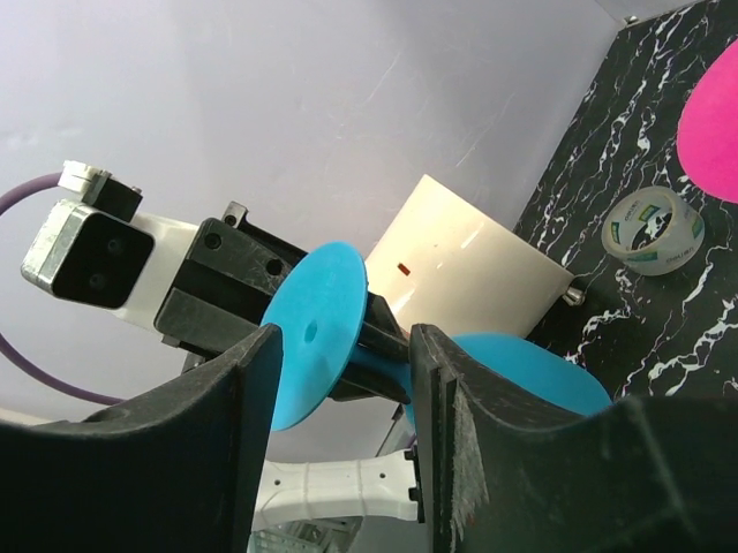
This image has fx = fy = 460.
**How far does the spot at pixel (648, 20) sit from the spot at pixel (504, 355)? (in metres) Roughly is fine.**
Around 0.80m, point to point.

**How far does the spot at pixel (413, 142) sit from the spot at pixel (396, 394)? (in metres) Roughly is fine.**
Around 0.63m, point to point.

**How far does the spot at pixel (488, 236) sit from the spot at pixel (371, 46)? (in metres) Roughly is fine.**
Around 0.38m, point to point.

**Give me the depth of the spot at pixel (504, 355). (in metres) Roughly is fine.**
Roughly 0.21m from the viewpoint.

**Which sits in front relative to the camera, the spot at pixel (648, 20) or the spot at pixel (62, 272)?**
That would be the spot at pixel (62, 272).

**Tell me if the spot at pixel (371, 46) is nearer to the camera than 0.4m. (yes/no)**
no

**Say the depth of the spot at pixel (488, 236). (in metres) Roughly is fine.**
It's about 0.51m away.

